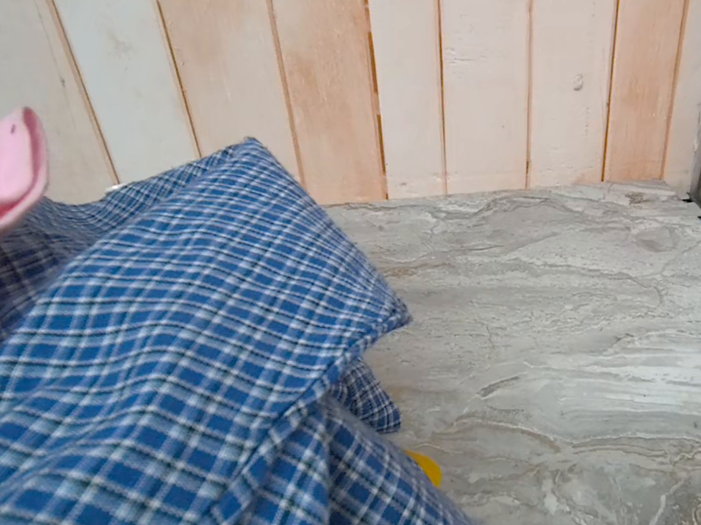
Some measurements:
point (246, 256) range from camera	0.146 m
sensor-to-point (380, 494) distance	0.115 m
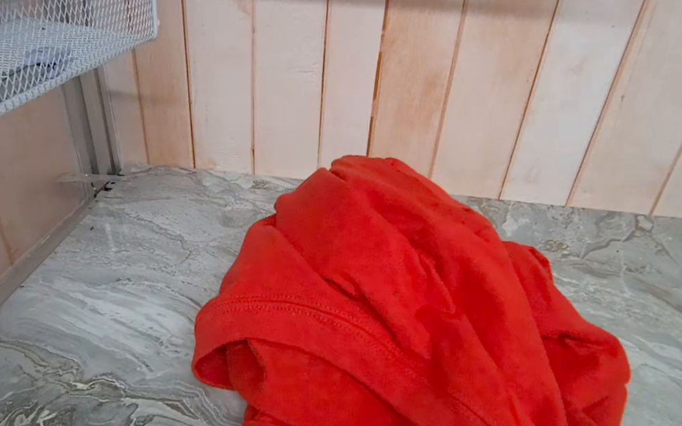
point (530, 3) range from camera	0.423 m
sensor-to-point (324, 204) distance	0.264 m
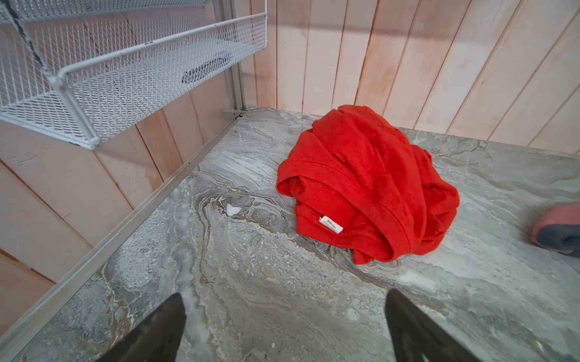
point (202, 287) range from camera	0.207 m
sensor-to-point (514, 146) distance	0.384 m
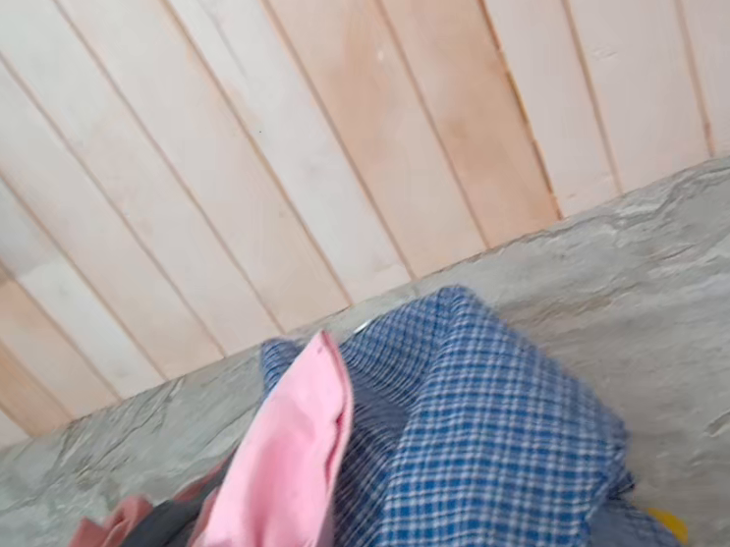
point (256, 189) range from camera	0.561 m
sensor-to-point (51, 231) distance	0.610 m
